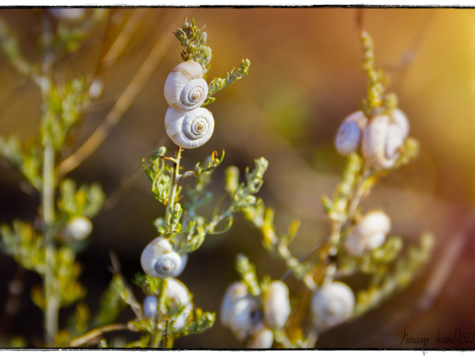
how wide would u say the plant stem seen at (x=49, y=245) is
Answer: 3 mm
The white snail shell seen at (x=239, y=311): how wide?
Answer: 12 mm
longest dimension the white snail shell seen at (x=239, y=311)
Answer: 17 mm
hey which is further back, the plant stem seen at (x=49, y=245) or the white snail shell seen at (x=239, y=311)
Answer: the plant stem
